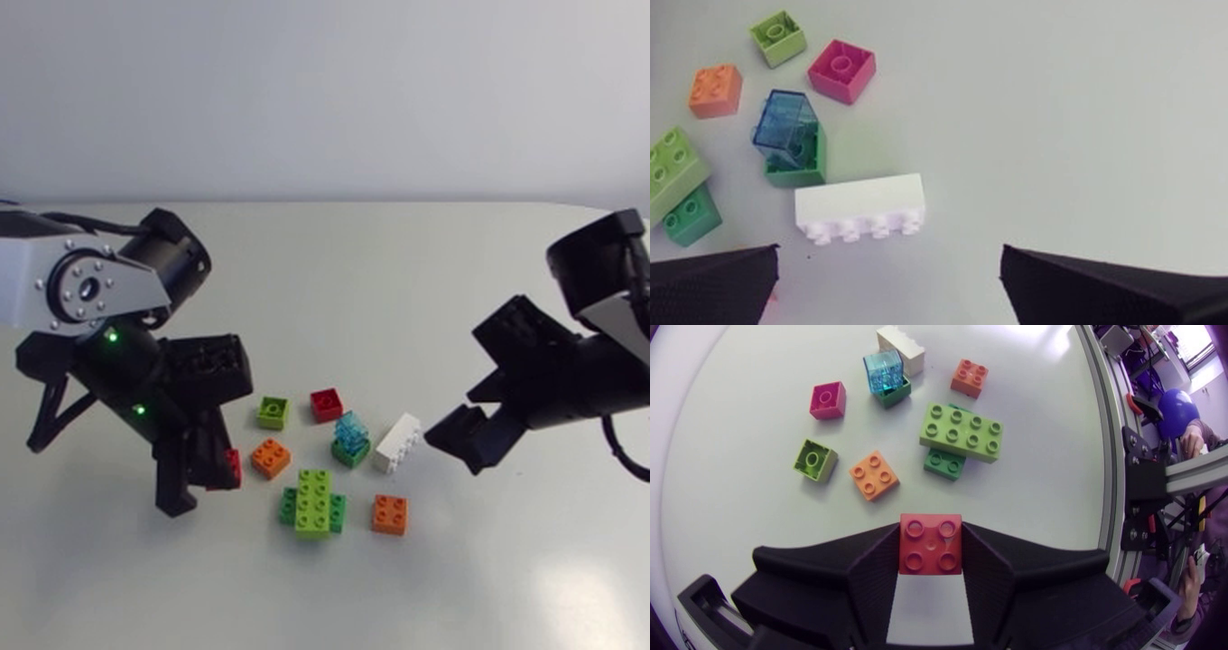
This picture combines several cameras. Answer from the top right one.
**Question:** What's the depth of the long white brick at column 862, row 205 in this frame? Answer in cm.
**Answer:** I'd say 17.4 cm.

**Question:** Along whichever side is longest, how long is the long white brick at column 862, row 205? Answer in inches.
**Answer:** I make the long white brick at column 862, row 205 about 2.5 in.

